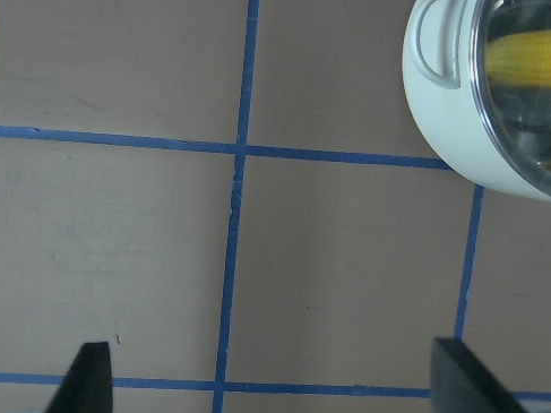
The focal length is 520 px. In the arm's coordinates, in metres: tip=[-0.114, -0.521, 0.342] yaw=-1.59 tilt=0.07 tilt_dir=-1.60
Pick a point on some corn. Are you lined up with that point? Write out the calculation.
Corn: at (545, 59)
Spot straight below the gripper: (215, 186)
Offset right in the picture ≈ 0.263 m
Offset up in the picture ≈ 0.111 m
Picture right, in the arm's axes = (cos(yaw), sin(yaw)) = (cos(-1.59), sin(-1.59)) = (-0.019, -1.000)
Picture up, in the arm's axes = (-sin(yaw), cos(yaw)) = (1.000, -0.019)
Move = offset right × picture right + offset up × picture up = 0.263 × (-0.019, -1.000) + 0.111 × (1.000, -0.019) = (0.106, -0.265) m
New position = tip + move = (-0.114, -0.521) + (0.106, -0.265) = (-0.008, -0.786) m
Length of the move = √(0.106² + (-0.265)²) = 0.285 m
Lined up (within 0.02 m)? 0.285 ≥ 0.02, so no
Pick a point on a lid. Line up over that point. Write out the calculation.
Lid: at (528, 37)
Spot straight below the gripper: (215, 186)
Offset right in the picture ≈ 0.253 m
Offset up in the picture ≈ 0.129 m
Picture right, in the arm's axes = (cos(yaw), sin(yaw)) = (cos(-1.59), sin(-1.59)) = (-0.019, -1.000)
Picture up, in the arm's axes = (-sin(yaw), cos(yaw)) = (1.000, -0.019)
Move = offset right × picture right + offset up × picture up = 0.253 × (-0.019, -1.000) + 0.129 × (1.000, -0.019) = (0.124, -0.255) m
New position = tip + move = (-0.114, -0.521) + (0.124, -0.255) = (0.010, -0.776) m
Length of the move = √(0.124² + (-0.255)²) = 0.284 m
Already lined up (within 0.02 m)? 0.284 ≥ 0.02, so no
